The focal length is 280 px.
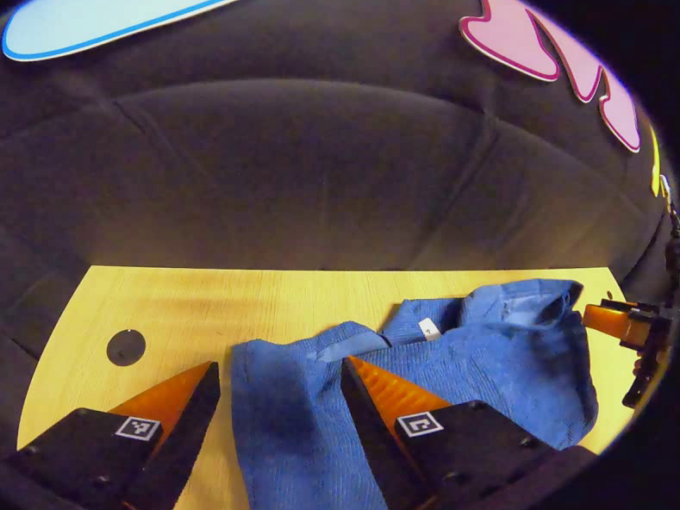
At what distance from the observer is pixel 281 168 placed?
21.2 centimetres

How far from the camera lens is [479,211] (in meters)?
0.288

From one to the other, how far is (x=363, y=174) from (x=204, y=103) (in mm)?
142

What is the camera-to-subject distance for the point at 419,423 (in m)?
0.077

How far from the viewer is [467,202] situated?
0.273 metres

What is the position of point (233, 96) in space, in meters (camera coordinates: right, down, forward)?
(-0.064, -0.125, 0.149)

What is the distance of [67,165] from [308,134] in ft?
0.746

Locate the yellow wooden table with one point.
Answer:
(171, 304)

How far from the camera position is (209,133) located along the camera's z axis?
17.0 centimetres

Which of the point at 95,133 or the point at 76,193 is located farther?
the point at 76,193

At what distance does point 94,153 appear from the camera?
150 mm

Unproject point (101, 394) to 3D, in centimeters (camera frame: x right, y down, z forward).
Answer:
(-28.1, 19.9, 20.0)

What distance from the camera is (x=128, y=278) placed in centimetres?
31.3

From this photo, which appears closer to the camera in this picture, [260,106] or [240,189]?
[260,106]

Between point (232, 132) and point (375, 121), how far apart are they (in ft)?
0.350

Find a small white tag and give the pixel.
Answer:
[428, 328]

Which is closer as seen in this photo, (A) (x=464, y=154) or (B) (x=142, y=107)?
(B) (x=142, y=107)

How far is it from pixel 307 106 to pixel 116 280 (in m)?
0.374

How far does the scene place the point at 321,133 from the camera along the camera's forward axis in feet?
0.620

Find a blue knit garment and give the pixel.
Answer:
[483, 363]
